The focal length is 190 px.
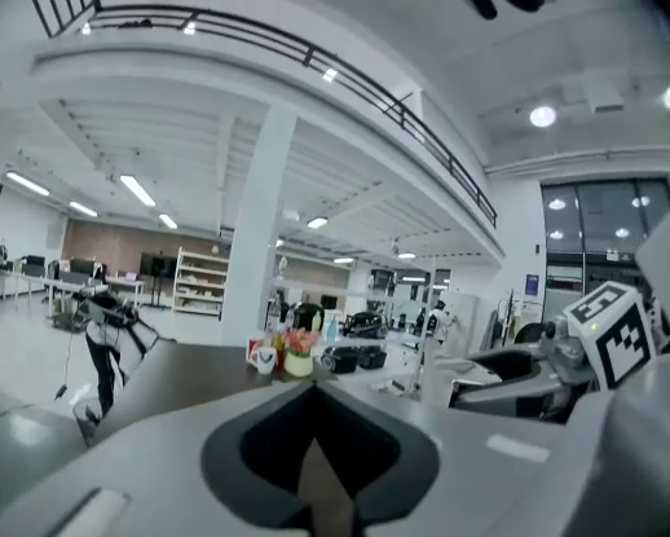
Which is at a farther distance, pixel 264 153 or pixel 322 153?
pixel 322 153

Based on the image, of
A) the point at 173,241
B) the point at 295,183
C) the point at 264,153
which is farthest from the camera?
the point at 173,241

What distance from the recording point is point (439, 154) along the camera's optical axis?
2616mm

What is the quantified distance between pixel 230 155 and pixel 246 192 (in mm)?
1457

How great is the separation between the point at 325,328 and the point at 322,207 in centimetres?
226.8

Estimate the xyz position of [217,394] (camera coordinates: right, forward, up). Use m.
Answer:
(-0.353, 0.459, -0.381)

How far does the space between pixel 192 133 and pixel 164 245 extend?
3.57 metres

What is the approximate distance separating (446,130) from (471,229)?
203.1cm

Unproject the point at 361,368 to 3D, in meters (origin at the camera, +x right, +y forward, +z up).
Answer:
(0.299, 1.912, -1.048)

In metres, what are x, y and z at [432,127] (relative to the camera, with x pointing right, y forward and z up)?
(1.652, 2.814, 2.359)

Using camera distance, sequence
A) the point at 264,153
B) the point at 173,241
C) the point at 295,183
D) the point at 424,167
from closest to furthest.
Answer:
the point at 264,153 < the point at 424,167 < the point at 295,183 < the point at 173,241

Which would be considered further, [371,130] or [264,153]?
[371,130]

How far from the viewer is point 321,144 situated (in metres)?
1.47

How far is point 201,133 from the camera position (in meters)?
1.54

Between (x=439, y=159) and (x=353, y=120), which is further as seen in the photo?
(x=439, y=159)

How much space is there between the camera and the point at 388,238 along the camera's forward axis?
4450 millimetres

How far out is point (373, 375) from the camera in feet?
5.87

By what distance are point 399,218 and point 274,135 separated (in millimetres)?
2619

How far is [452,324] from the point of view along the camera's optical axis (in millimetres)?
4169

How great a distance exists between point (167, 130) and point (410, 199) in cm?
272.6

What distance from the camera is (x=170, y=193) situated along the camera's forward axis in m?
2.82

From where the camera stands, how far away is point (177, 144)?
5.361 ft

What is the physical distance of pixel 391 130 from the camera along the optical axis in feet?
5.07
